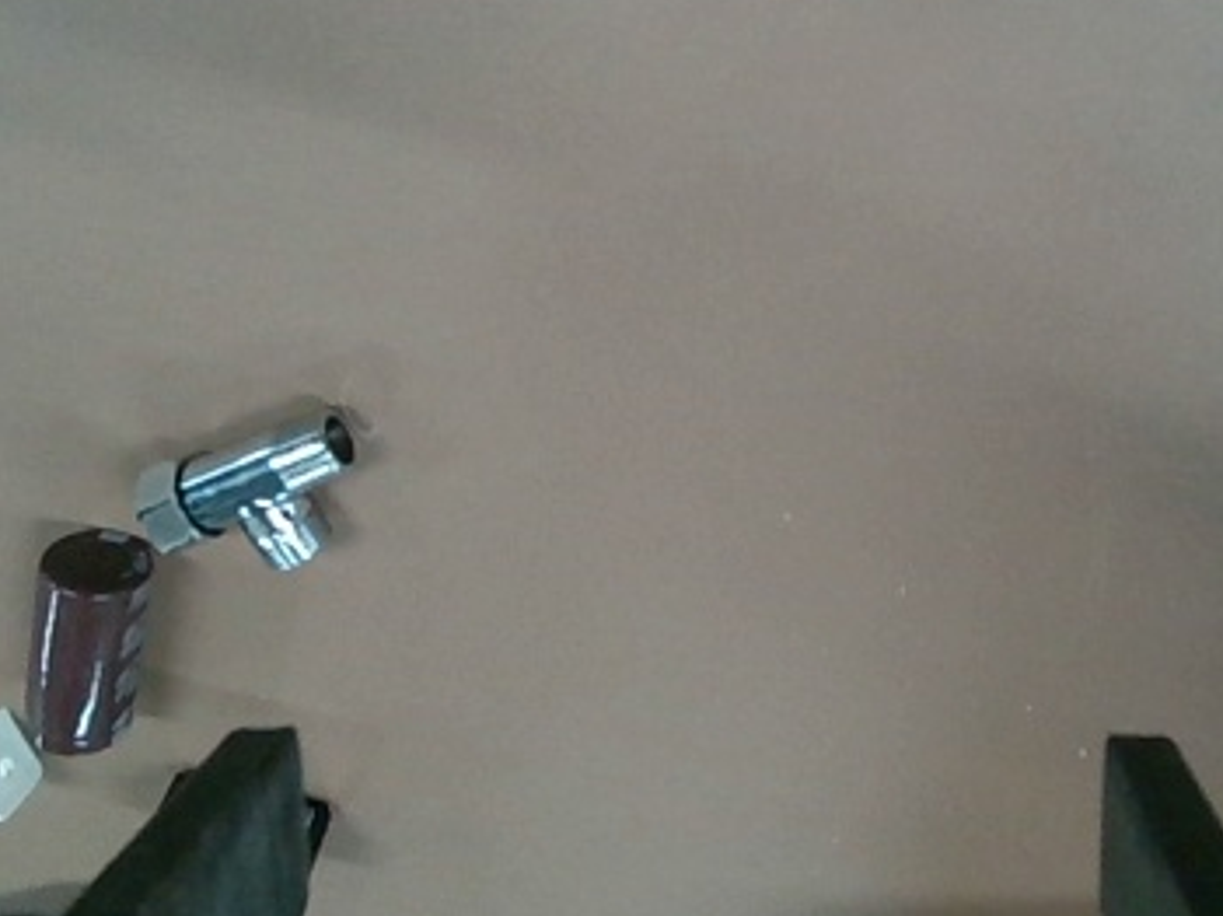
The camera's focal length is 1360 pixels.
Can you estimate how long the brown cylinder is?
My estimate is 6.8 centimetres.
Camera-to-brown cylinder range?
It's about 37.8 centimetres away.
